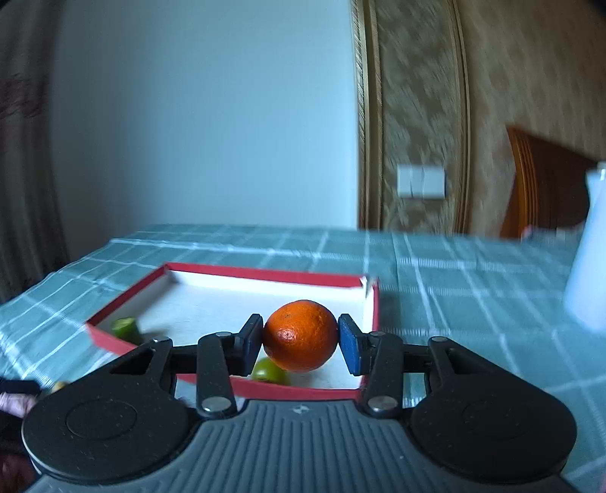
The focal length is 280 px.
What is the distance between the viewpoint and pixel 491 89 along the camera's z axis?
2.484ft

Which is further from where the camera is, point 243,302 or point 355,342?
point 243,302

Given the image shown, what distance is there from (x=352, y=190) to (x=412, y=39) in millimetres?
566

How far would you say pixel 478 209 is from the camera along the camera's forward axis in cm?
91.6

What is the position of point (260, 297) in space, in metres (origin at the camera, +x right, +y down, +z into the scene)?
(-0.054, 0.059, 0.377)

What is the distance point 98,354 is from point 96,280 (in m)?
0.236

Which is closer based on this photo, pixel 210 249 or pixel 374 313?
pixel 374 313

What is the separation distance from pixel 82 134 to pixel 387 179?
1.141m

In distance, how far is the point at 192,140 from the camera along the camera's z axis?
838 millimetres

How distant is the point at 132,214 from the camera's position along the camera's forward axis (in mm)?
911

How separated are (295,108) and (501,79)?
2.737 feet

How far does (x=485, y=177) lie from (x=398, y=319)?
879 mm

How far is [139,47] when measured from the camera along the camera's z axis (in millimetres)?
702

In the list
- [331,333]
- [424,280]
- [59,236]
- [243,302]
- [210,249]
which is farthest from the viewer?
[59,236]

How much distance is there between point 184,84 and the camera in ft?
2.526

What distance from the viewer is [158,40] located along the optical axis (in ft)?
2.297

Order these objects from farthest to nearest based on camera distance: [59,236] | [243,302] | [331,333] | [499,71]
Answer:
[59,236], [499,71], [243,302], [331,333]

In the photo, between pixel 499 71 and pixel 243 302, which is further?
pixel 499 71

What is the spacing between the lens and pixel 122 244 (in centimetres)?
61.8

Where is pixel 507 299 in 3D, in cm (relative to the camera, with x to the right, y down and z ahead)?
(31.1, 6.9, 33.7)

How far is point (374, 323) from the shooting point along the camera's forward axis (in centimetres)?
27.0

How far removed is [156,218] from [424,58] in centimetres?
106.6

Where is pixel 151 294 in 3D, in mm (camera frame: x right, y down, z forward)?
(-223, 61, 380)
